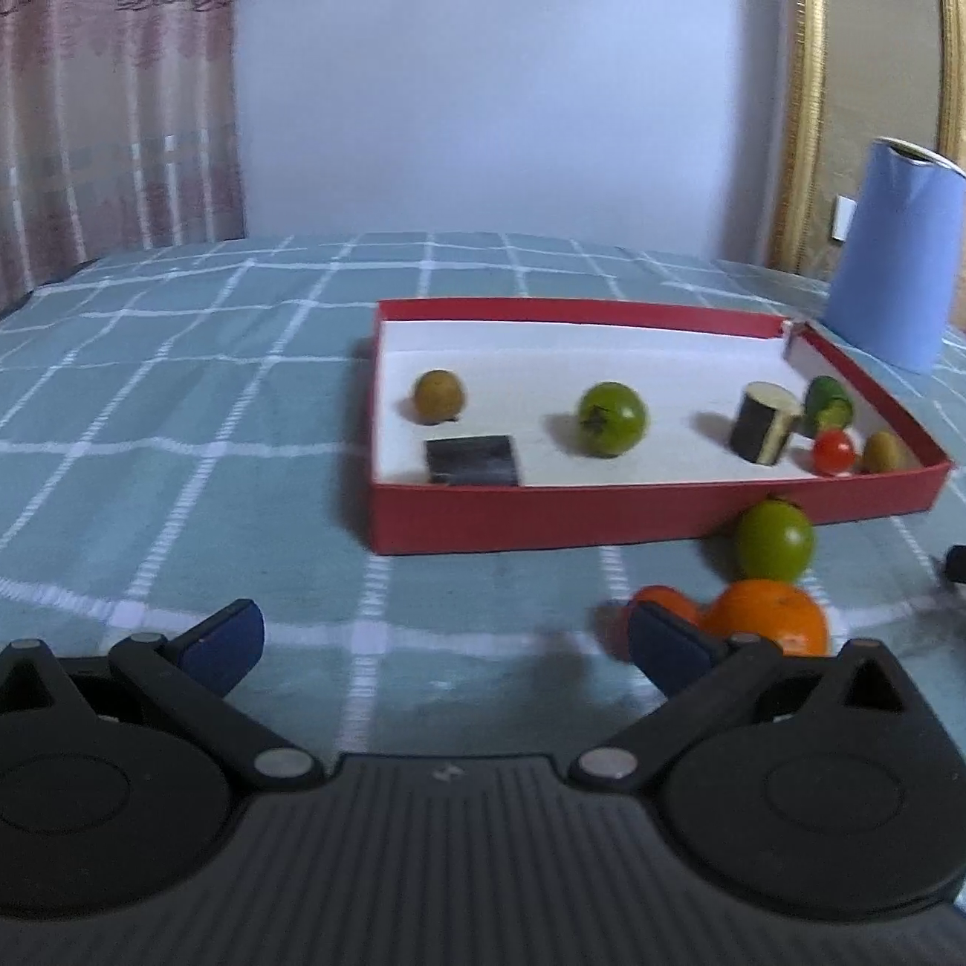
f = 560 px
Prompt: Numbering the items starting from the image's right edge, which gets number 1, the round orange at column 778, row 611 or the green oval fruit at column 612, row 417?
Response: The round orange

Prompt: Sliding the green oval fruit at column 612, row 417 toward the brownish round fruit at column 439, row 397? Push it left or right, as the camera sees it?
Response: Left

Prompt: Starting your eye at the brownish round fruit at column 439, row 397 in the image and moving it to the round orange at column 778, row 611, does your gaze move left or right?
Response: Right

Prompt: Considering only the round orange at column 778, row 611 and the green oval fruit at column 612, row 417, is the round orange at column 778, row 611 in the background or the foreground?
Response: The foreground

